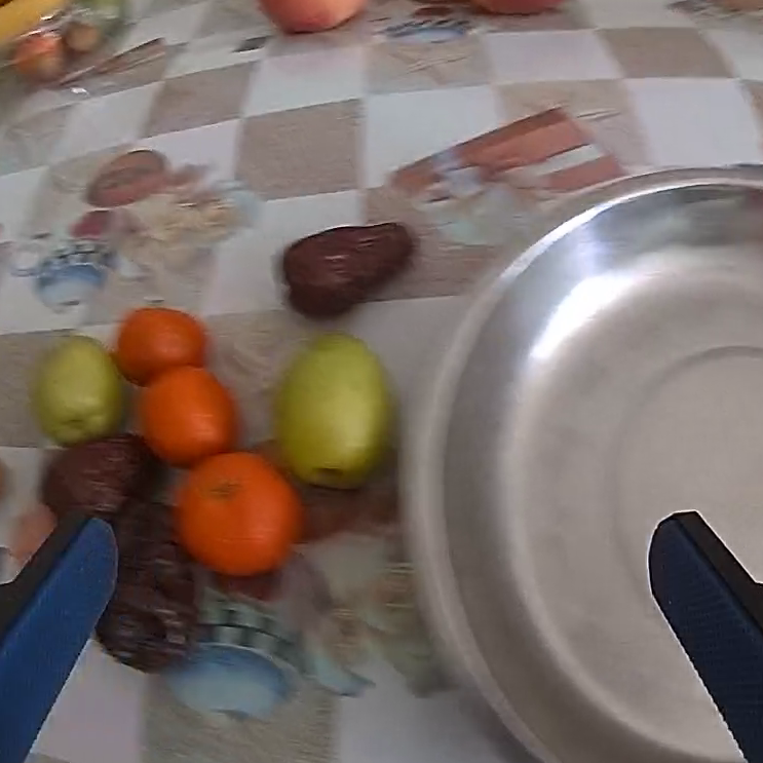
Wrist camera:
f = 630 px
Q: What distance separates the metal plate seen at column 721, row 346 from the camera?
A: 0.215 m
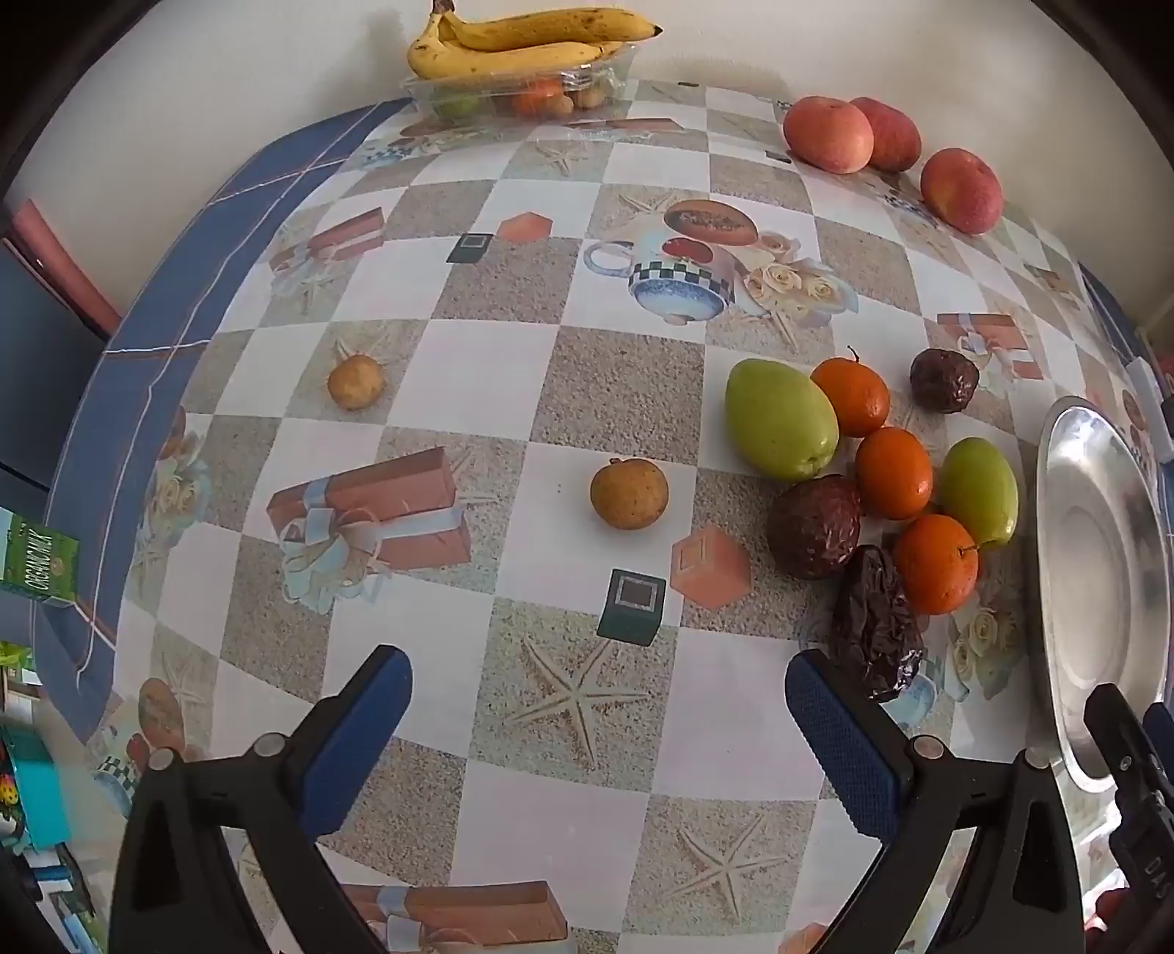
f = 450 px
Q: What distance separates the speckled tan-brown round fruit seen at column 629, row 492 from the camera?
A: 0.145 m
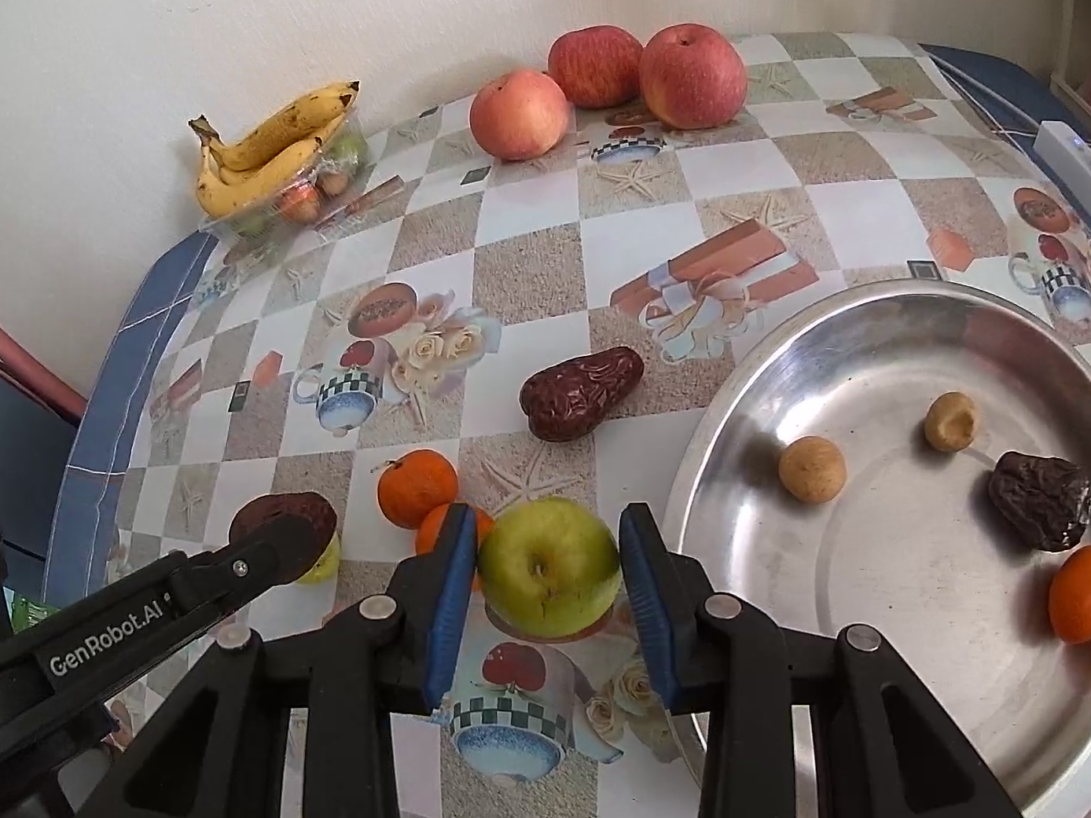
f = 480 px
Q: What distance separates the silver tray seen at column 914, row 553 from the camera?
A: 0.141 m
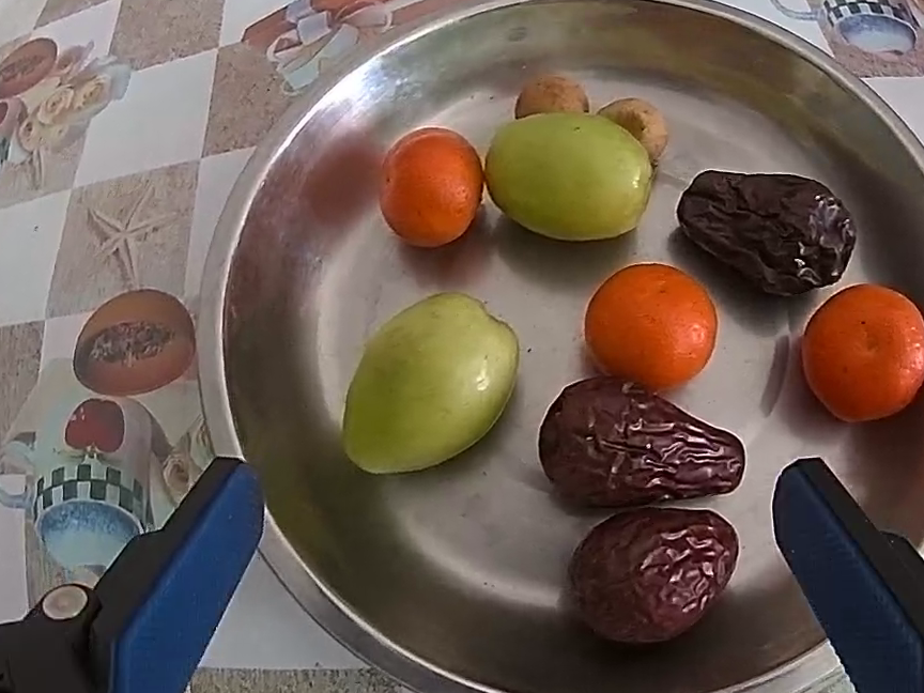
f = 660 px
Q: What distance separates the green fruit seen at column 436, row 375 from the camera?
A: 0.159 m
